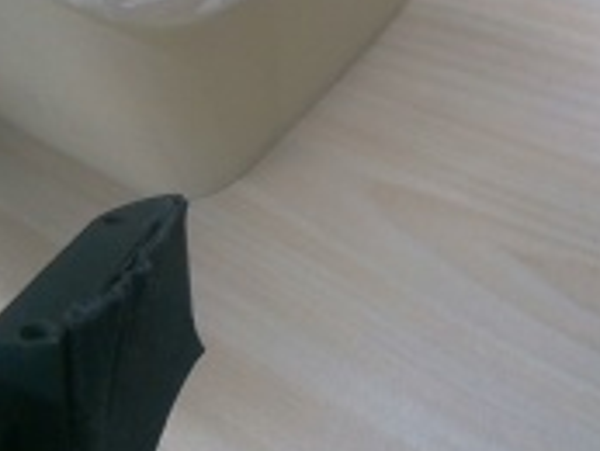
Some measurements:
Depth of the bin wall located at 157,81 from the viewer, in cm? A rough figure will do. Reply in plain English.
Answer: Looking through the camera, the bin wall located at 157,81 is about 21 centimetres away.
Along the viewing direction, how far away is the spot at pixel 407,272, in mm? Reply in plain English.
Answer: Seen from the camera, the spot at pixel 407,272 lies at a depth of 215 millimetres.
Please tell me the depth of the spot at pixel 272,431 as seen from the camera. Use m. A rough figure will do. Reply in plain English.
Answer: Measured from the camera, the spot at pixel 272,431 is 0.20 metres away.
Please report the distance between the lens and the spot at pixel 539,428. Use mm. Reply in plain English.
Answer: The spot at pixel 539,428 is at a depth of 181 millimetres.
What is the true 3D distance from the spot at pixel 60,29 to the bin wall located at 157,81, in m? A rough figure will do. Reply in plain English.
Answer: The direct distance between the spot at pixel 60,29 and the bin wall located at 157,81 works out to 0.03 metres.
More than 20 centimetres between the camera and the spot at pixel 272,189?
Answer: yes
